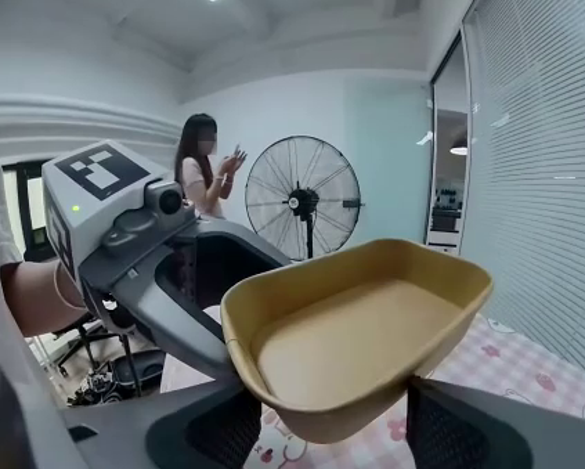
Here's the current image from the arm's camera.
Roughly how far is the container located at <353, 336> from the spot at pixel <317, 417> in the actual scene? (in millimetres) Leave out the unit.
62

Say the depth of the spot at pixel <215, 316>. (in millimetres) Leave out the unit.
477

If I'm looking through this camera, how far away is the spot at pixel <231, 119>? (in millimetres) Leave out the unit.
2541

What's the distance from my viewpoint to the container located at <353, 336>? (in millimetres) Leave out the unit.
108

Give me the range from the camera to the spot at pixel <248, 327>. (in millimetres) Leave out the unit.
119

closest to cam between the spot at pixel <376, 392> and the spot at pixel <302, 356>?
spot at pixel <376, 392>

Please compare the spot at pixel <317, 417> and the spot at pixel <392, 295> and say which is nearer to the camera.
spot at pixel <317, 417>

Measure the spot at pixel <392, 295> to the spot at pixel <248, 327>, straight line. (in millimetres) Leave out the unit.
98

